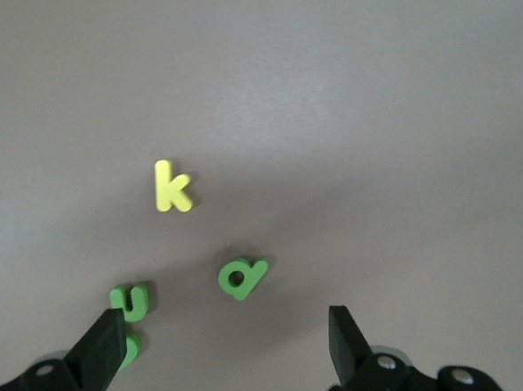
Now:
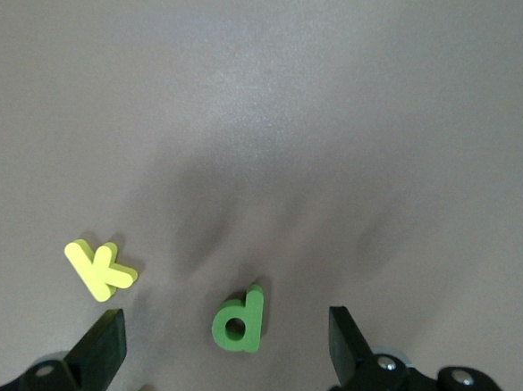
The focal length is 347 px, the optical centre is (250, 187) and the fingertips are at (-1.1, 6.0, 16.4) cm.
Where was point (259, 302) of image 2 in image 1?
[262, 270]
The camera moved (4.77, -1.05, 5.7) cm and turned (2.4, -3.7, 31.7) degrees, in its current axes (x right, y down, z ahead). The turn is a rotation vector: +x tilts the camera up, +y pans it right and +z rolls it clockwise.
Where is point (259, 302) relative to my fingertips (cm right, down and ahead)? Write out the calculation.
Match in image 1: (262, 270)
Lens distortion: small
With the camera's turn undone = (262, 270) rotated by (-2.4, 3.7, -31.7) degrees = (330, 260)
Parallax in x = 330 − 259 = 71 px
Pixels from centre = 330 − 250 = 80 px
Depth = (focal length × move right − pixels from centre × move ahead) ÷ parallax = (347 × 4.77 − 80 × 5.7) ÷ 71 = (1655.19 − 456) ÷ 71 = 1199.19 ÷ 71 = 16.9 cm
Right of the camera = (x − centre x) × depth ÷ focal length = (259 − 250) × 16.9 ÷ 347 = 0.4 cm
Down from the camera = (y − centre y) × depth ÷ focal length = (302 − 187) × 16.9 ÷ 347 = 5.6 cm
Offset = (right, down, depth) − fingertips = (0.4, 5.6, 16.9) − (-1.1, 6.0, 16.4) = (1.5, -0.4, 0.5) cm
Between the fingers? maybe
